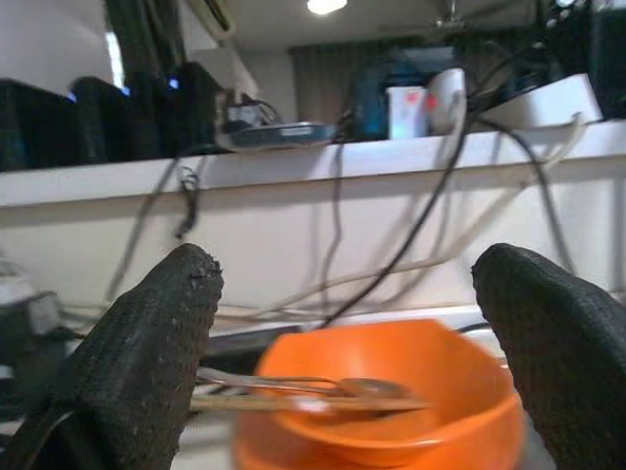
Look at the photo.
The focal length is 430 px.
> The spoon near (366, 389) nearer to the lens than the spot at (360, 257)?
yes
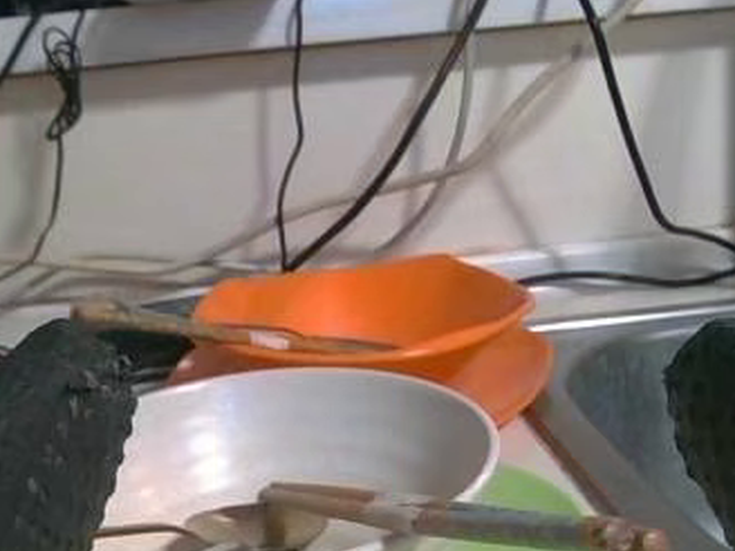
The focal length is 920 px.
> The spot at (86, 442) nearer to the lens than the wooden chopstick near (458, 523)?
yes
